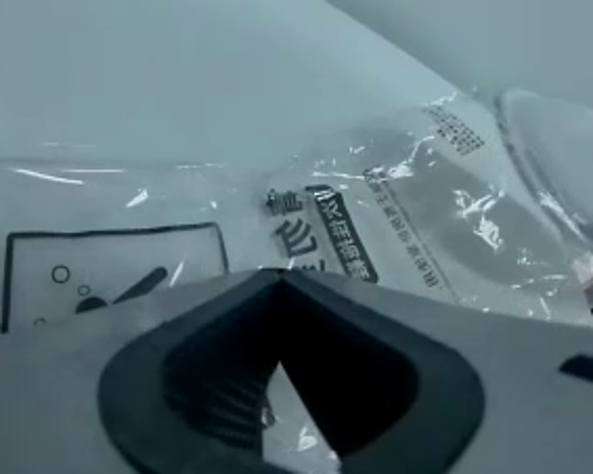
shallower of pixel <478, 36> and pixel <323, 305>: pixel <323, 305>
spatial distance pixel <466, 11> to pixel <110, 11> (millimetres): 525
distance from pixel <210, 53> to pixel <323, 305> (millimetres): 171
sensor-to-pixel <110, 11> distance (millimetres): 144
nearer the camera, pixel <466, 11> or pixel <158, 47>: pixel <158, 47>
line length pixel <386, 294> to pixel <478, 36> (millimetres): 545
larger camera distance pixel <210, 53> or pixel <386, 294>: pixel <210, 53>
